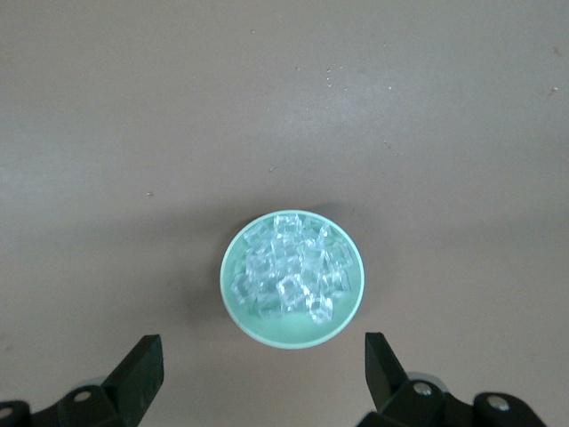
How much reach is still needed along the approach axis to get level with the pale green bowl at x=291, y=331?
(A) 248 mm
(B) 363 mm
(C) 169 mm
(C)
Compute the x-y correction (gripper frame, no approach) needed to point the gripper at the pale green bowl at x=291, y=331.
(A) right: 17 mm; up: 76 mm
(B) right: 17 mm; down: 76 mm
(B)
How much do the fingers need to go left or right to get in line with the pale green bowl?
Right: 17 mm.
